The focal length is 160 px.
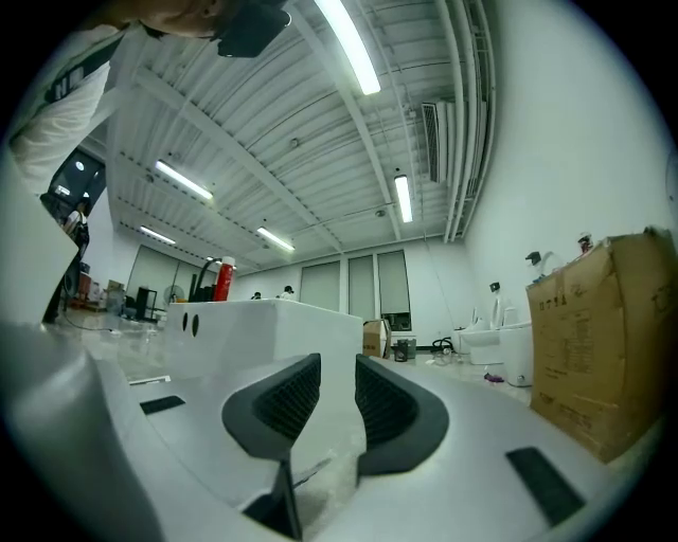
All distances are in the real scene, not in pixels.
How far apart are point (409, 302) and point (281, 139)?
419.0 cm

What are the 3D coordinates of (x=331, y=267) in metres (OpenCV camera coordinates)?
(-0.250, -0.171, 5.000)

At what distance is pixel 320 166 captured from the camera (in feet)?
7.82

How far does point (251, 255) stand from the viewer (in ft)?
16.94

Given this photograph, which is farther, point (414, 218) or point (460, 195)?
point (414, 218)

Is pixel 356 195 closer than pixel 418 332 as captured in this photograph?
Yes

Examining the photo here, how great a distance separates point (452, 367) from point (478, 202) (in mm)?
2926

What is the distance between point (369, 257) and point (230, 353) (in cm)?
444.2

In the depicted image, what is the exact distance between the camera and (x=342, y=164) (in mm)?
2343

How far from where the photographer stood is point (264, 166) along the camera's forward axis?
230.3 cm

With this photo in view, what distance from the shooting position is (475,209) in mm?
2539

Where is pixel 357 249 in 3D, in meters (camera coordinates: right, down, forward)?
(0.558, -0.707, 4.763)

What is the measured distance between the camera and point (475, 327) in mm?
2074

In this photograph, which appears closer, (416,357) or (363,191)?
(416,357)

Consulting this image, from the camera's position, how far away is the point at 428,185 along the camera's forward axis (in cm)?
258.5

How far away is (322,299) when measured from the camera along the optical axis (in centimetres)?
481.1

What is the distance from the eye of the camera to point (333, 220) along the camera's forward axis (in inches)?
143.23

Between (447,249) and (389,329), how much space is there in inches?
101.61

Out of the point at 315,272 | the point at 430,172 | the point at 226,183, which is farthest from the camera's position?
the point at 315,272

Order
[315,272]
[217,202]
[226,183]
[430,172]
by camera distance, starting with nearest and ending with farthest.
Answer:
[430,172], [226,183], [217,202], [315,272]

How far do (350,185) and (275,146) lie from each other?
143.5cm

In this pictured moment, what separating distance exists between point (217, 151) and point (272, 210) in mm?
1630

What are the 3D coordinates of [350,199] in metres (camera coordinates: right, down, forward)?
(0.225, -1.482, 3.065)
